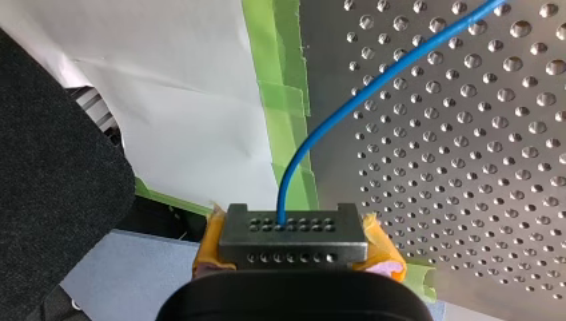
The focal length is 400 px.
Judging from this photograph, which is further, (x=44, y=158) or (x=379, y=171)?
(x=44, y=158)

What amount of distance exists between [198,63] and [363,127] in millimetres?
151

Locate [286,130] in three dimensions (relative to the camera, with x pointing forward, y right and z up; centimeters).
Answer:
(33.8, 0.1, 3.5)

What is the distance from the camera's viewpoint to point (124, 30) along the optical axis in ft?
1.22

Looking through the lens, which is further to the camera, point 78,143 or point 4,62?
point 78,143

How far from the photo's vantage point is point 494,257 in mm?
338

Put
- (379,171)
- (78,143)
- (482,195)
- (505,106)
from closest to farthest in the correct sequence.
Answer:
(505,106), (482,195), (379,171), (78,143)

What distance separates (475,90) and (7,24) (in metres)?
0.49

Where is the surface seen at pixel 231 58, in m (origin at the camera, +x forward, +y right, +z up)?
(0.312, -0.041, 0.088)

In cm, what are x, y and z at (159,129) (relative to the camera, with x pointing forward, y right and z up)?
(45.9, -14.3, 4.9)

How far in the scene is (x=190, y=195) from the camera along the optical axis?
52.8cm

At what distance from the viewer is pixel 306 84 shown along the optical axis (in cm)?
29.3

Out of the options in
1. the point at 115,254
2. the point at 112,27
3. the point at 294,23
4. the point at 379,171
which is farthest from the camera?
the point at 115,254

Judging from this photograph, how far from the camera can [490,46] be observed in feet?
0.71

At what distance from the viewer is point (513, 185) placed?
0.895 feet

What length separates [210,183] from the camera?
0.48 meters

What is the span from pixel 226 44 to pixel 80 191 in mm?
326

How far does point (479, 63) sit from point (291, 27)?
0.382ft

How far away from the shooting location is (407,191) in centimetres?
32.4

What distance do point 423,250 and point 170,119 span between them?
29.0 centimetres

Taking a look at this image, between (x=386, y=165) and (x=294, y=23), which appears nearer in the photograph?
(x=294, y=23)

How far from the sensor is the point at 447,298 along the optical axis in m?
0.41

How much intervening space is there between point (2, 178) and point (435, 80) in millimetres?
456
